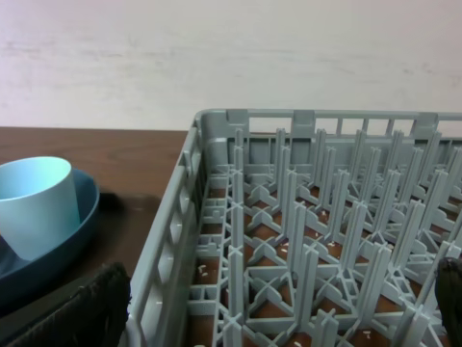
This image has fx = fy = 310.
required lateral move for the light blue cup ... left
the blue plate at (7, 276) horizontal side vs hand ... left
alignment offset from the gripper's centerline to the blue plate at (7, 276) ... left 205 millimeters / down 99 millimeters
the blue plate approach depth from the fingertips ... 108 millimeters
